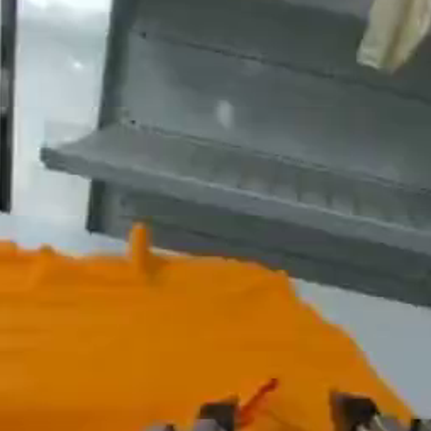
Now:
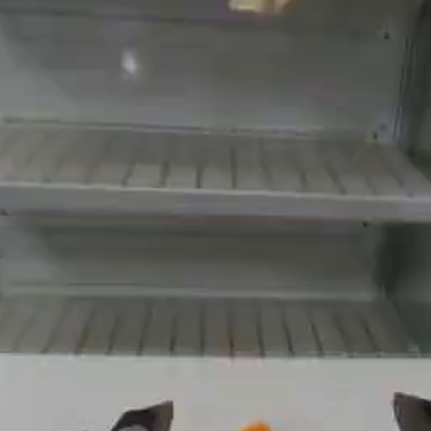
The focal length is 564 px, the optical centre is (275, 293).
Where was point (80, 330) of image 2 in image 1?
hidden
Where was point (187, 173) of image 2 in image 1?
[290, 192]
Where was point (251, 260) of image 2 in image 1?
[323, 284]
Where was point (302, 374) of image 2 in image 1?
[383, 307]
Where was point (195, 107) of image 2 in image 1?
[303, 143]
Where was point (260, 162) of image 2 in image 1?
[351, 195]
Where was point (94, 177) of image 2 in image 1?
[215, 179]
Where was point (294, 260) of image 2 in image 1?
[361, 292]
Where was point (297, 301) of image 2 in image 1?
hidden
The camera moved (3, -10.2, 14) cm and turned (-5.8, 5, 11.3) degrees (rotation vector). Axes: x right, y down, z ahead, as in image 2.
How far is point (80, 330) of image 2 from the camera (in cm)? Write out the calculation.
In image 1: hidden, so can't triangulate
Estimated depth ~ 115.1 cm
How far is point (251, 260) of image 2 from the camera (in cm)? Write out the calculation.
In image 1: (323, 284)
Lens distortion: small
Without the rotation = (323, 284) rotated by (5.8, -5, -11.3) degrees = (266, 223)
Disparity in y = 223 - 260 = -37 px
Pixels from centre = 223 - 293 = -70 px
Depth = (focal length * move down - pixels from centre * move ahead) / disparity = (564 * (-10.2) - (-70) * 14) / (-37) = (-5752.8 - (-980)) / (-37) = -4772.8 / (-37) = 129.0 cm
